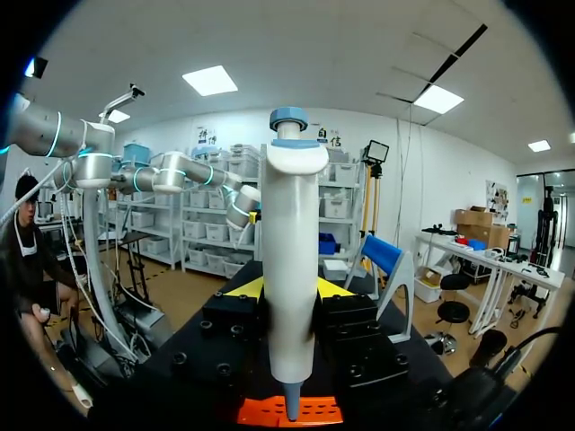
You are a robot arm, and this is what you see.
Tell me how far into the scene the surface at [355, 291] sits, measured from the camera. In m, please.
About 0.735 m.

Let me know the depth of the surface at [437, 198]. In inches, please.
Maybe 100.1 in.

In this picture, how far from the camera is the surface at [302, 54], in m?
Around 1.462 m.

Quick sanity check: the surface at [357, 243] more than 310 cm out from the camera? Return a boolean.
false

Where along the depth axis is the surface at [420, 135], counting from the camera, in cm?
Roughly 253.0 cm.

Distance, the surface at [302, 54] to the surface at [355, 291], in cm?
Straight line: 209.4 cm.

